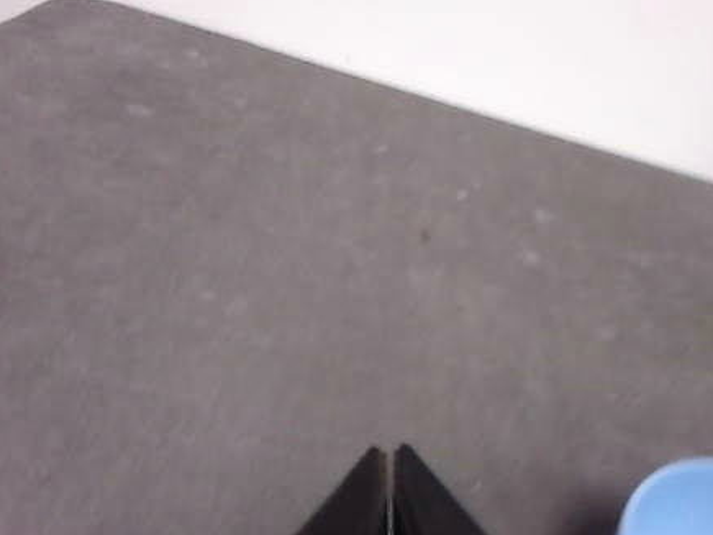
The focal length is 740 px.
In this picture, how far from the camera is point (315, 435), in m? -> It's 0.315 m away.
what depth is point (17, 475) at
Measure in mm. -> Depth: 264 mm.
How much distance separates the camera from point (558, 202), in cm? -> Around 60.1 cm.
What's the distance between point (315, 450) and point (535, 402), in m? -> Around 0.126 m, point to point.
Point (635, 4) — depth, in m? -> It's 0.675 m away.
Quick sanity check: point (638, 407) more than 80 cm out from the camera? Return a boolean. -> False
